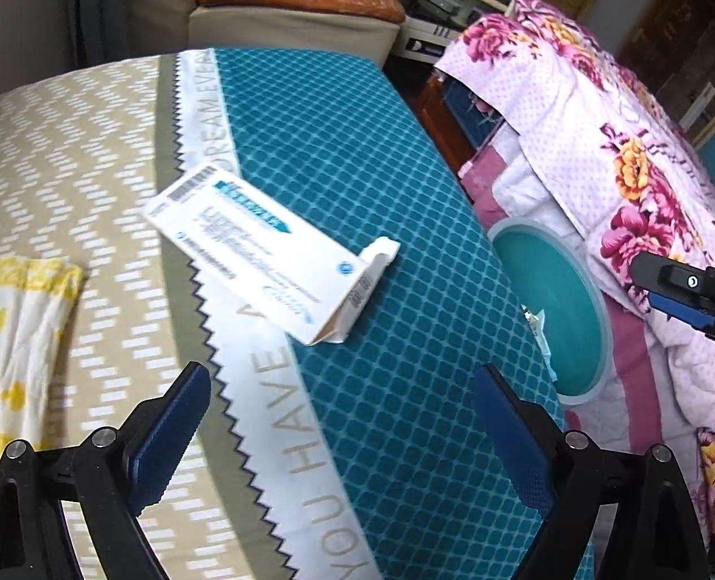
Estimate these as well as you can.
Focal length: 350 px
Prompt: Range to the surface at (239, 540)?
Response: Looks like 133 mm.

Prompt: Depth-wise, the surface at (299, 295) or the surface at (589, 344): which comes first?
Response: Going with the surface at (299, 295).

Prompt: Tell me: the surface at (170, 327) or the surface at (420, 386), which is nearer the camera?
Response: The surface at (170, 327) is the nearer one.

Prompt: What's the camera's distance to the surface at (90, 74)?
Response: I'd estimate 223 mm.

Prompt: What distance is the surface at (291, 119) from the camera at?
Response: Roughly 265 mm from the viewpoint.

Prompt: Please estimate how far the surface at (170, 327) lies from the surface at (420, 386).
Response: It comes to 146 mm.

